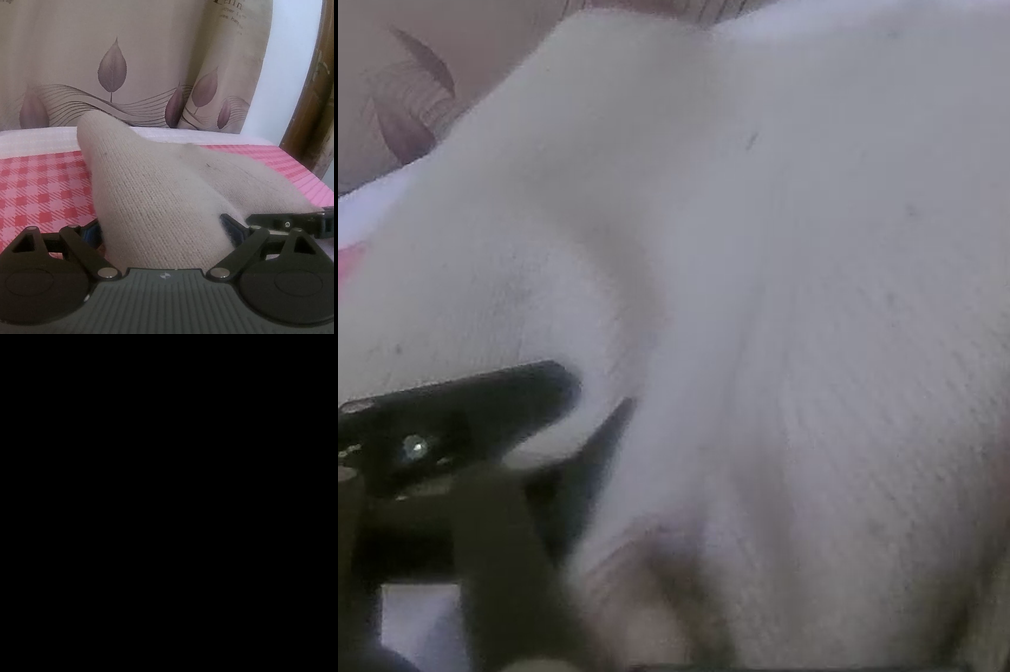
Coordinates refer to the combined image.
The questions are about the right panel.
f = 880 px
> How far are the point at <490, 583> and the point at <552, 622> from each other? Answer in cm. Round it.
1 centimetre
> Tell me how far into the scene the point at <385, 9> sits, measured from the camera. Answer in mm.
496 millimetres
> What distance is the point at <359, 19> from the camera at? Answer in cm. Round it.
53 centimetres
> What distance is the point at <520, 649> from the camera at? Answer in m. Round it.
0.07 metres
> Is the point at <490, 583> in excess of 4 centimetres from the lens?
Yes
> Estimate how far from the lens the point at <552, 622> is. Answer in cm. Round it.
7 centimetres
